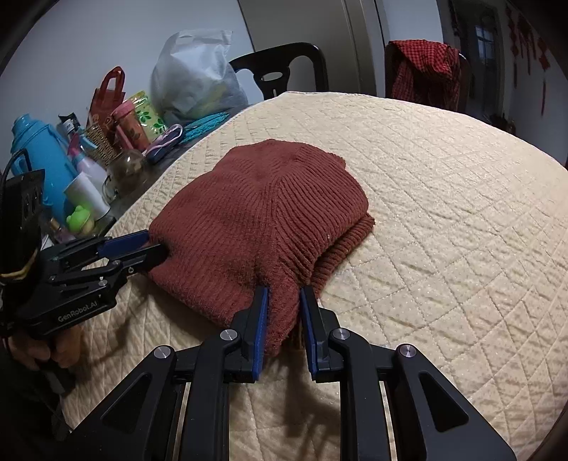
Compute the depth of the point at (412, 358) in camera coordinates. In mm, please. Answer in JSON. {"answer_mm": 59}
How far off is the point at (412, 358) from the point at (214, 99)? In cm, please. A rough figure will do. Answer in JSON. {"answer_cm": 77}
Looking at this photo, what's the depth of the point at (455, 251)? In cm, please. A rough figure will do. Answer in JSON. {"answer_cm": 13}
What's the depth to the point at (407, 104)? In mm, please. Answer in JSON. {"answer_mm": 348}
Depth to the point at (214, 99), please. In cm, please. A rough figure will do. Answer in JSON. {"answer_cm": 58}
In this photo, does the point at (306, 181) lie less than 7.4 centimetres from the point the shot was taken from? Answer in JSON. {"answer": false}
